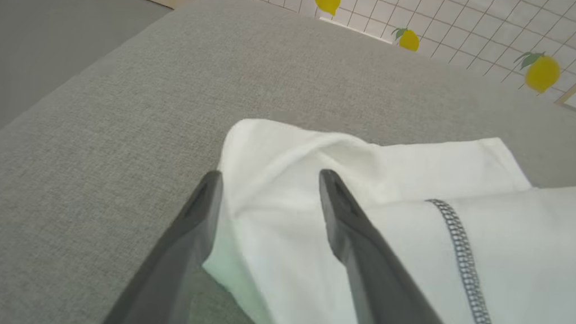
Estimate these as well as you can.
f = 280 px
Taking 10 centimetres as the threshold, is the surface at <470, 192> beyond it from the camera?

Yes.

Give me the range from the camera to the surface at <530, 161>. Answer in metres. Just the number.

0.234

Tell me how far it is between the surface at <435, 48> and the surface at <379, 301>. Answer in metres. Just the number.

0.874

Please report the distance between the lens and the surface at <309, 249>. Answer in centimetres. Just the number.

14.2

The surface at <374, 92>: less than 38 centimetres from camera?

Yes.

